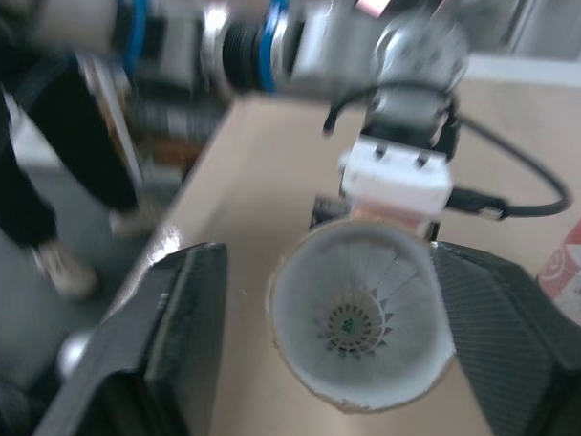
Identify the one closer to the camera: the spot at [28, 29] or the spot at [206, 231].
The spot at [28, 29].
Has the spot at [217, 354] got more than 20 cm of space between it and the camera? Yes or no?
No.
Depth-wise, which is further back, the spot at [574, 315] or the spot at [191, 287]?
The spot at [574, 315].
Tell me the distance from the viewpoint to the spot at [191, 54].
About 28.2 cm.
camera to the spot at [435, 49] distance pls
About 22.4 cm.
I'd like to know the distance between the spot at [191, 287] and the spot at [435, 49].
About 21.9 cm.
